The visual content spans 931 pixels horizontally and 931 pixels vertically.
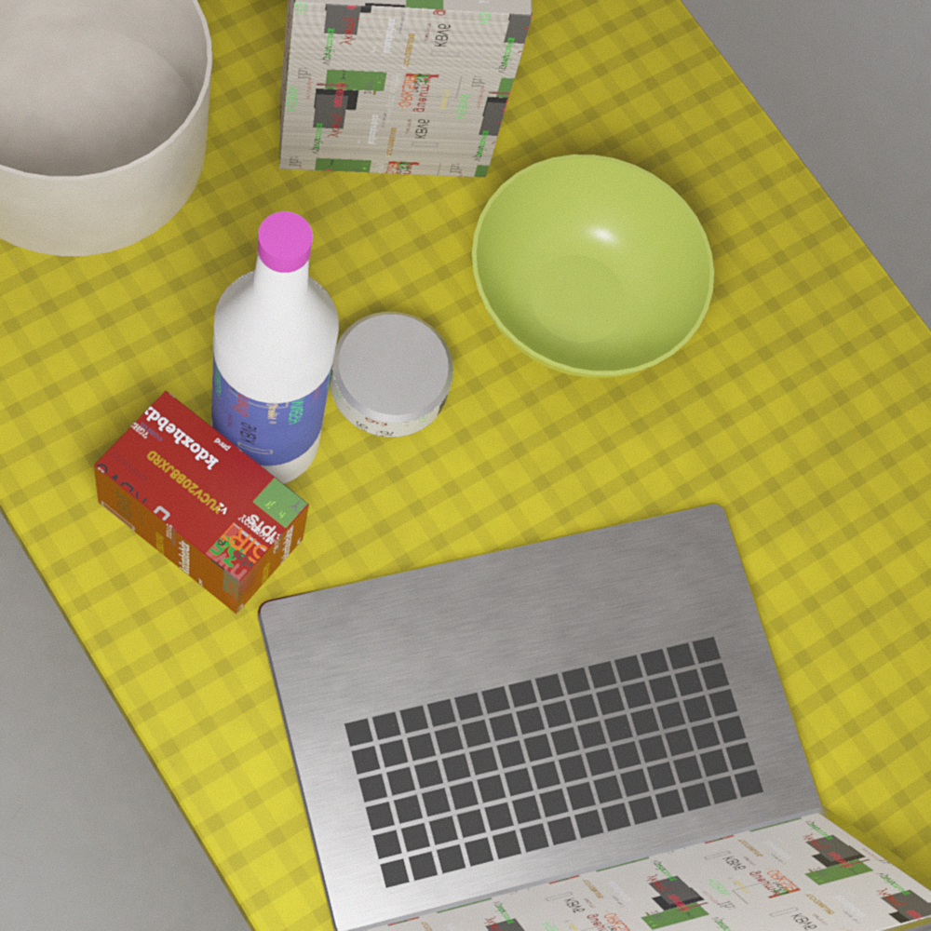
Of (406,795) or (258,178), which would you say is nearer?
(406,795)

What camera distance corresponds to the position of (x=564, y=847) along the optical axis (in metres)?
1.276

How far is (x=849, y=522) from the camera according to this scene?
1400mm

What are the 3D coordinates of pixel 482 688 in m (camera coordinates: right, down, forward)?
(0.012, 0.150, 1.307)

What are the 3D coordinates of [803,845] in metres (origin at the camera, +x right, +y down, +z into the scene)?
(0.217, 0.244, 1.246)

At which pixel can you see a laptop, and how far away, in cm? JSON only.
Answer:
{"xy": [567, 747], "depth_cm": 129.9}

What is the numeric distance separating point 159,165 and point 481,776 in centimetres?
46.6

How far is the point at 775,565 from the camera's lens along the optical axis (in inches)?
54.34

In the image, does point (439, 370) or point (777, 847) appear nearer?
point (777, 847)

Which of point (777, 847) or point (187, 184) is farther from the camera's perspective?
point (187, 184)

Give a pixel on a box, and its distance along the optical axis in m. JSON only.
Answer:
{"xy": [398, 84], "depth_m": 1.336}

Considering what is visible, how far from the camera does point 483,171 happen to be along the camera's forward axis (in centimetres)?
145.3

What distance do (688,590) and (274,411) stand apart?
0.326m

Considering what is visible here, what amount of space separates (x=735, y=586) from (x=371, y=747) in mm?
280

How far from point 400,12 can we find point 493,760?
19.40 inches

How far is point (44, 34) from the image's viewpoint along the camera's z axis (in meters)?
1.451

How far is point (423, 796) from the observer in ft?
4.181

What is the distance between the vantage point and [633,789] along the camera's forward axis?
4.249 feet

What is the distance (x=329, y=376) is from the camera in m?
1.236
